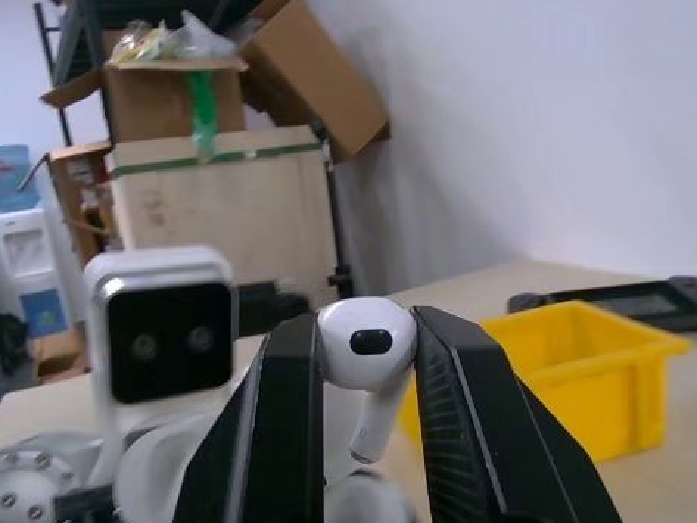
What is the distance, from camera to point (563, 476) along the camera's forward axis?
2.44 inches

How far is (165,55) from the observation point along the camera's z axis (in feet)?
3.23

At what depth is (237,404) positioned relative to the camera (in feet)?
0.23

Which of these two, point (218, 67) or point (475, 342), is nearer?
point (475, 342)

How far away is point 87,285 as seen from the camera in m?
0.17

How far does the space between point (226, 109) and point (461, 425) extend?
107.3 centimetres

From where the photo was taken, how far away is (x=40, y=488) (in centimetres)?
21.9

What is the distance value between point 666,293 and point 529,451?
676mm

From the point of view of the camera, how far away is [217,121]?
1064 millimetres

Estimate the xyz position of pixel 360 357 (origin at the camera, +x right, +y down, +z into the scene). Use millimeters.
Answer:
(2, 16, 94)

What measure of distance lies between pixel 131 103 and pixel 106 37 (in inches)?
11.03

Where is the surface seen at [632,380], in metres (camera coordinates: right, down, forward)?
(0.184, 0.077, 0.375)

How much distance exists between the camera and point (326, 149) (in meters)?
1.16

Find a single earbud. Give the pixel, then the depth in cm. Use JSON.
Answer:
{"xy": [363, 348], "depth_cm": 9.5}

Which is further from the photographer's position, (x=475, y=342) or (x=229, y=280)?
(x=229, y=280)

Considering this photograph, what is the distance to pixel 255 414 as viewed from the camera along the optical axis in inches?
2.65

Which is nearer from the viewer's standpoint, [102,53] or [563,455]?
[563,455]

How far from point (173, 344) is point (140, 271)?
0.95 inches
